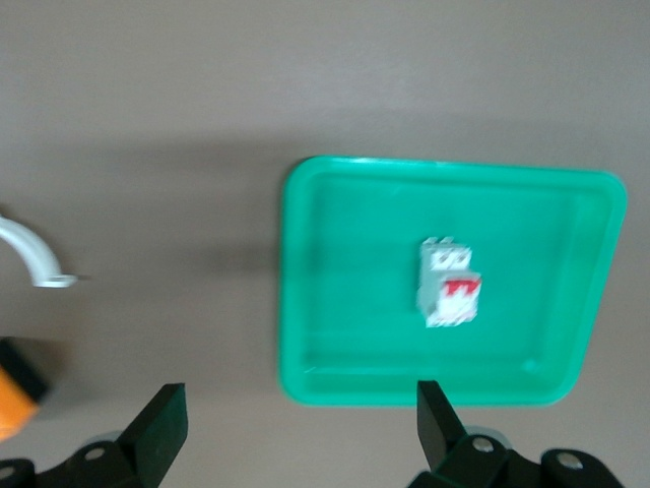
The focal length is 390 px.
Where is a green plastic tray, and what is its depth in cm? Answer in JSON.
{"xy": [540, 229], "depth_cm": 41.1}
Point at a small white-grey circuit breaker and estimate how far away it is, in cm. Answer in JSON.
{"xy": [450, 287], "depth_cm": 34.9}
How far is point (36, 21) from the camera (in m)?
0.32
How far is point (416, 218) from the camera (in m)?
0.40
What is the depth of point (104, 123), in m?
0.35
